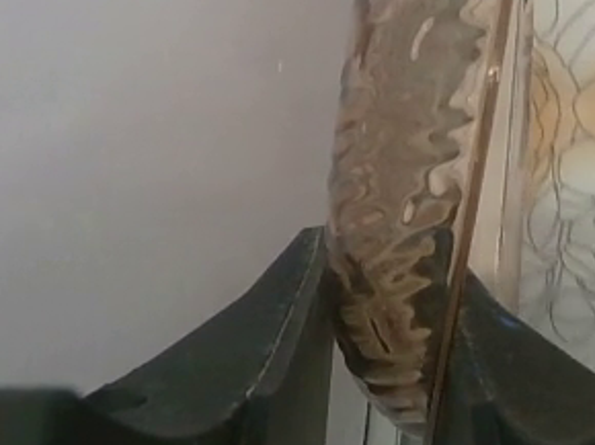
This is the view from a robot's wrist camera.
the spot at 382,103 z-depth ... 11.3 cm
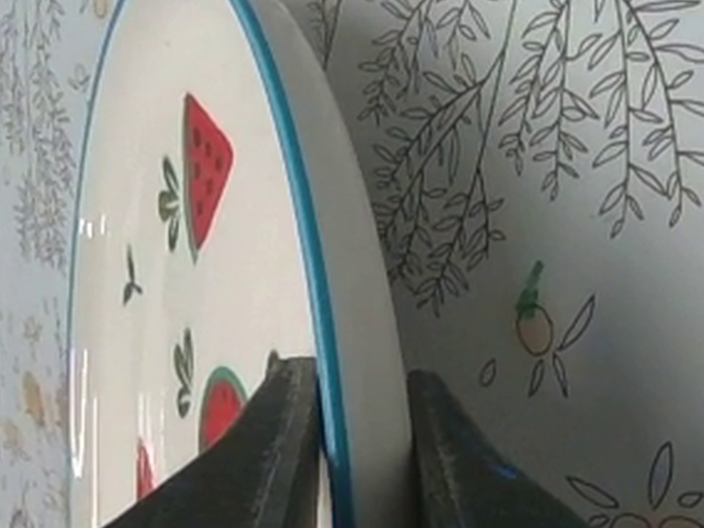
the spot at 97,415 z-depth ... 27.3 cm
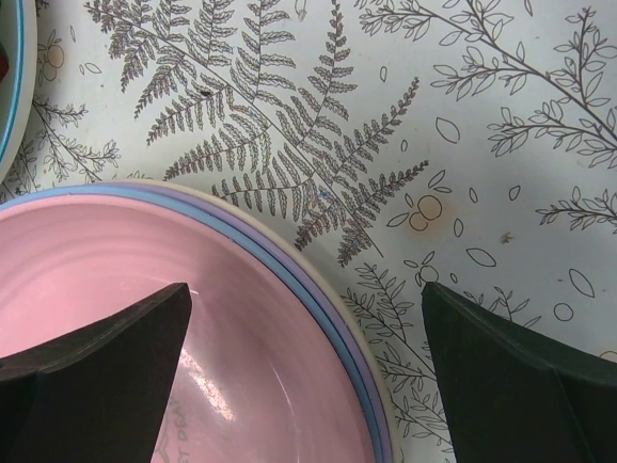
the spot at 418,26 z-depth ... 14.1 cm
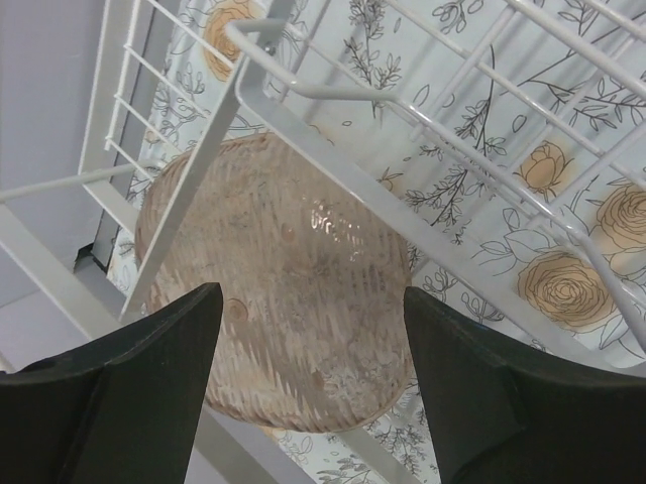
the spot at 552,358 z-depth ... 8.1 cm
